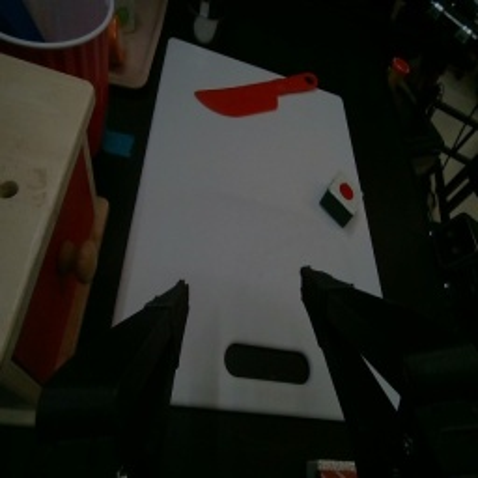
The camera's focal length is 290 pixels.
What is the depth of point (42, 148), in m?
0.168
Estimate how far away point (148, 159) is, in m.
0.326
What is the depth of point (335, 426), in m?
0.265
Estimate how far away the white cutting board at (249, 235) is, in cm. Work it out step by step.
Actual size ≈ 27.9 cm
Opposite edges: (136, 213), (374, 261)
Apparent size = √((374 - 136)² + (261 - 213)²) = 243 px
Distance from the camera = focal length · actual size / apparent size = 290 · 27.9 / 243 = 33.3 cm
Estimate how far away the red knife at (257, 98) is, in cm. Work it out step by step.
Actual size ≈ 3.7 cm
Opposite edges: (255, 85), (259, 110)
Apparent size = √((259 - 255)² + (110 - 85)²) = 25 px
Distance from the camera = focal length · actual size / apparent size = 290 · 3.7 / 25 = 42.9 cm
